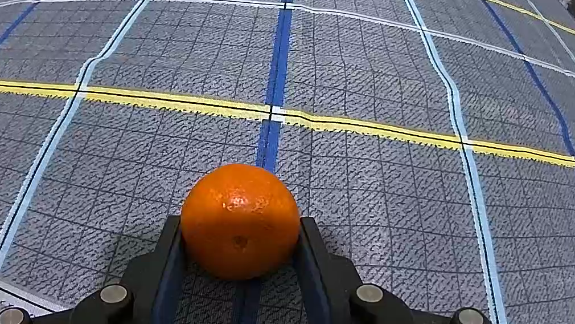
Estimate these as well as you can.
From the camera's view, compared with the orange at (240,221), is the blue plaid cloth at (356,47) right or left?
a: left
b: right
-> b
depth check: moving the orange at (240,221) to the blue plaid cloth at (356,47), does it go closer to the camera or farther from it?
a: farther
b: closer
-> a
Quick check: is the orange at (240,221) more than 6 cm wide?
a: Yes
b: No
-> b
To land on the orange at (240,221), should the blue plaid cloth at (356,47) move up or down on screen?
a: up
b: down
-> b
